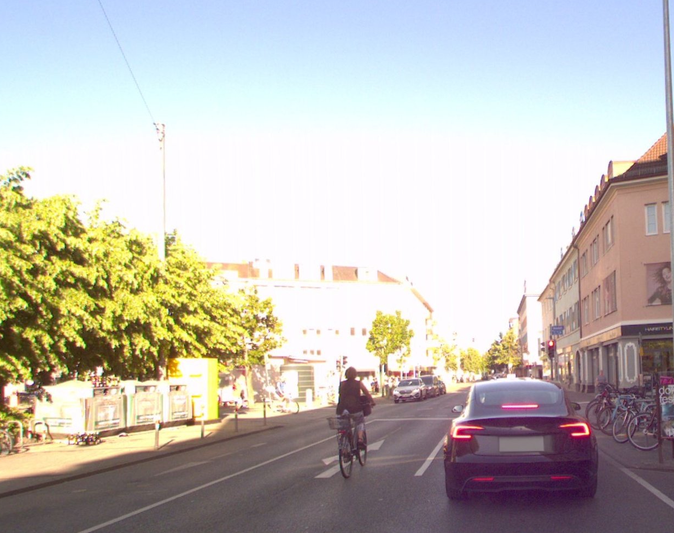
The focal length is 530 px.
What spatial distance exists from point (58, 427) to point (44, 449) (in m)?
1.30

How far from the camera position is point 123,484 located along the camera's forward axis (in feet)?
32.4

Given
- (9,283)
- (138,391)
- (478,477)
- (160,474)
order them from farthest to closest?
(138,391) → (9,283) → (160,474) → (478,477)

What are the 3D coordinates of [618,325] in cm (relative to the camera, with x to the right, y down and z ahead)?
(1440, 268, 2476)

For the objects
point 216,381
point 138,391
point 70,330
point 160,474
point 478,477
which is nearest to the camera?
point 478,477

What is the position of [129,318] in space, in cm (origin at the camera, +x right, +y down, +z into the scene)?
(-601, 176, 1889)

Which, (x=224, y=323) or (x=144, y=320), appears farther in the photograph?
(x=224, y=323)

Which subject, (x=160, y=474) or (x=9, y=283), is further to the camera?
(x=9, y=283)

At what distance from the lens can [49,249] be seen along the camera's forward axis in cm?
1776

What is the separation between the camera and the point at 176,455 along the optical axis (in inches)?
541

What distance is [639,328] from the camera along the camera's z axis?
23.5m

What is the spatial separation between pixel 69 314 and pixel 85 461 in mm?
5328

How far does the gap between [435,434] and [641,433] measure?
16.8 feet

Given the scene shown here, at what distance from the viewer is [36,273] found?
664 inches

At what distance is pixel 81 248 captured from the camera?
18.0m

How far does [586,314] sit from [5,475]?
3299 centimetres

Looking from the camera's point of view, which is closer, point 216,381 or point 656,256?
point 216,381

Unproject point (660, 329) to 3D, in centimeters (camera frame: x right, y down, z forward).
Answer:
(1573, 265, 2293)

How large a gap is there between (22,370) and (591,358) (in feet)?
100

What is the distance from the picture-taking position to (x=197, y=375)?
21.5 m

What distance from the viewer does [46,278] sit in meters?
16.7

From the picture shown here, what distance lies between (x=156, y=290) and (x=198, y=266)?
2.09 meters

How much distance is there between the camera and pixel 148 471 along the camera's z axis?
10987 mm
